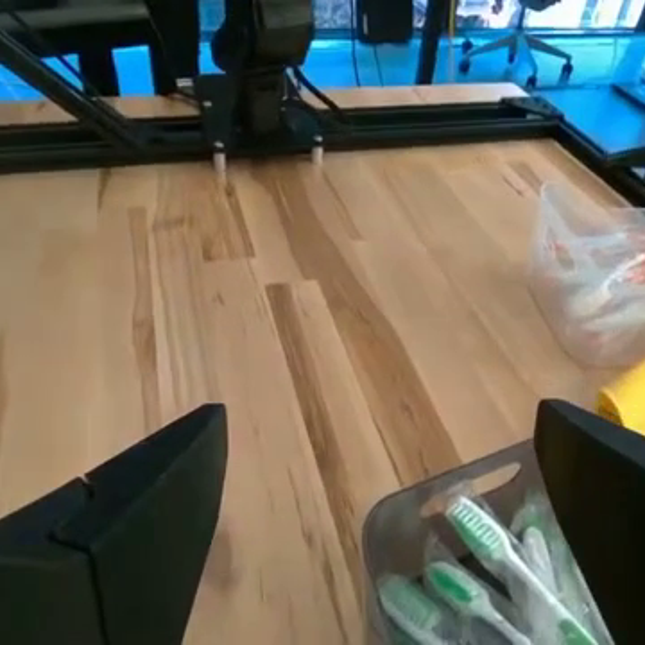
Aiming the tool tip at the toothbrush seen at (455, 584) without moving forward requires 1.6 inches to the right and 5.5 inches down.
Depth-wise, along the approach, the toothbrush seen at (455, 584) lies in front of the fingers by 3.9 inches.
